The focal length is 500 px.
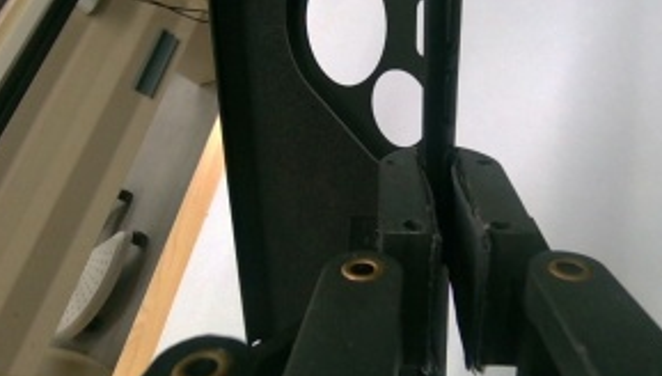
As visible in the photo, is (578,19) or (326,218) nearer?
(326,218)

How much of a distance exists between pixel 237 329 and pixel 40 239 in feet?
3.832

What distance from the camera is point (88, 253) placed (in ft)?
4.622

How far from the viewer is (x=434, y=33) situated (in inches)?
3.24

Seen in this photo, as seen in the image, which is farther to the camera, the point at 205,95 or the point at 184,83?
the point at 184,83

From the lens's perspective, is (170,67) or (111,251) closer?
(170,67)

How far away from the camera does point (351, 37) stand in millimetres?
415

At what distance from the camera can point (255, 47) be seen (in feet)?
0.390

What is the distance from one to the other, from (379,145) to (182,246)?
1.389 feet

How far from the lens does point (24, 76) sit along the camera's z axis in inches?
39.34

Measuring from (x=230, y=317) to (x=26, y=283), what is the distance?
1.157 m

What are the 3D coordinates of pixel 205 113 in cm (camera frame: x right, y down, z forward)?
(-49.9, -30.2, 204.5)

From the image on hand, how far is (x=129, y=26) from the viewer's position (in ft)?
4.805

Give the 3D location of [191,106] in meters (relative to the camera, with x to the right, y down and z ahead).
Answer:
(-0.581, -0.345, 2.145)

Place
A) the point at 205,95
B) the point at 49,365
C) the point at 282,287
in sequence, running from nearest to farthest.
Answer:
the point at 282,287 → the point at 49,365 → the point at 205,95

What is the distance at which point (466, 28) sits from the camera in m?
0.327

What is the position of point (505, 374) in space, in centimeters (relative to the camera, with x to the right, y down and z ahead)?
(7.9, 8.4, 22.1)

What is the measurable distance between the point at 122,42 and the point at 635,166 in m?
1.493

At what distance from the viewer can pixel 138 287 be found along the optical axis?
1803 millimetres

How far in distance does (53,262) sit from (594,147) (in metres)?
1.410

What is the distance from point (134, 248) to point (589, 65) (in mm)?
1888

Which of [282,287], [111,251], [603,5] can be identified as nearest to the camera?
[282,287]

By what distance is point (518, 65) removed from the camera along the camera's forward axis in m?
0.283
